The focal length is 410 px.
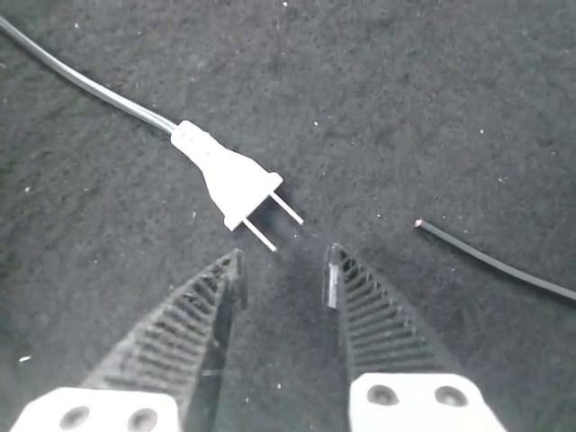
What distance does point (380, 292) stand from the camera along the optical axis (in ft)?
0.36

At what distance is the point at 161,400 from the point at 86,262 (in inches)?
3.36

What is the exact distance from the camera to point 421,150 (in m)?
0.14

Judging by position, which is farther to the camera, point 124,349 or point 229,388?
point 229,388

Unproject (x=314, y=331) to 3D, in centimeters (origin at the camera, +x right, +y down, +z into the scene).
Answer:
(1.1, 4.2, 14.1)

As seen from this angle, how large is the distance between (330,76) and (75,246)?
4.29 inches

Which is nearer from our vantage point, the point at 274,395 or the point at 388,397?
the point at 388,397

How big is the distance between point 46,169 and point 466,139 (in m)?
0.15

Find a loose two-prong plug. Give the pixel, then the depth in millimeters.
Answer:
(229,180), 137 millimeters

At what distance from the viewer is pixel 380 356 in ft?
0.29

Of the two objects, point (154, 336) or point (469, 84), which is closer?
point (154, 336)

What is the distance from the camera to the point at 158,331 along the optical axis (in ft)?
0.31

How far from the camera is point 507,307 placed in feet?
0.46

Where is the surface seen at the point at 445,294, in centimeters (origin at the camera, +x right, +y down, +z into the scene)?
(5.6, 2.9, 14.1)

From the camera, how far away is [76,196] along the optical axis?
0.15 m

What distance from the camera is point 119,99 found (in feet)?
0.48

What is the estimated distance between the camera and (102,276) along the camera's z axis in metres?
0.14

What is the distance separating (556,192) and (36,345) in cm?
18.9
